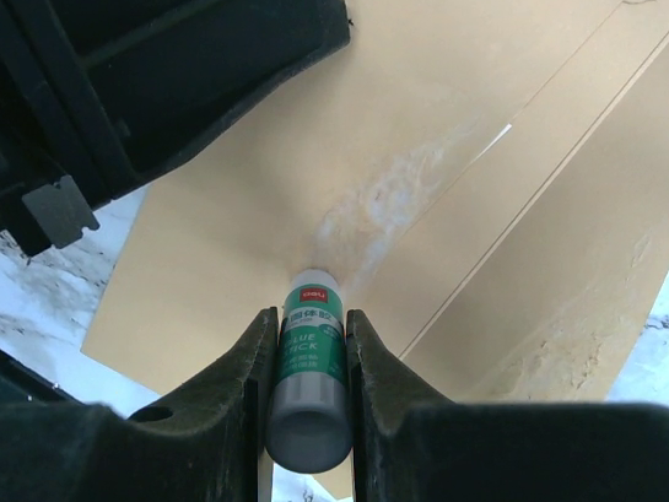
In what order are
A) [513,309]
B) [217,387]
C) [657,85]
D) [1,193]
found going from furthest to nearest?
[513,309] → [657,85] → [217,387] → [1,193]

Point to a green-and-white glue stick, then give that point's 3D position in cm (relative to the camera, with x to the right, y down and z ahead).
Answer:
(309,359), at (-0.6, 2.6, 11.4)

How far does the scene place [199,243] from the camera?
0.18m

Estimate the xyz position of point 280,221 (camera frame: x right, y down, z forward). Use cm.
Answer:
(-1.9, -1.0, 16.7)

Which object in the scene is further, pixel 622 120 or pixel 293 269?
pixel 293 269

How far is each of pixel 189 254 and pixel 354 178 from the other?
2.69 inches

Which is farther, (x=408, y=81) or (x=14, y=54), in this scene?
(x=408, y=81)

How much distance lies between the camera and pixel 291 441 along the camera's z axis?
0.10 m

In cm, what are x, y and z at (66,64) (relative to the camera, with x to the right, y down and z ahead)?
(-4.2, -2.9, 7.5)

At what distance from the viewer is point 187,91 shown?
104 mm

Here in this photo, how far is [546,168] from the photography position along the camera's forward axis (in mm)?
147

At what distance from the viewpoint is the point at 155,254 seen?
0.18 metres

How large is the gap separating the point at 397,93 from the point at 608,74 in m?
0.06

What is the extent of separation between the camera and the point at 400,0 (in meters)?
0.13

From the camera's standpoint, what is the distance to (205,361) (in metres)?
0.20

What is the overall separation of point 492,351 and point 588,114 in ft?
0.28

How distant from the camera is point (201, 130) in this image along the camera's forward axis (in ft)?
0.33

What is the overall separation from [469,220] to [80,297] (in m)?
0.15
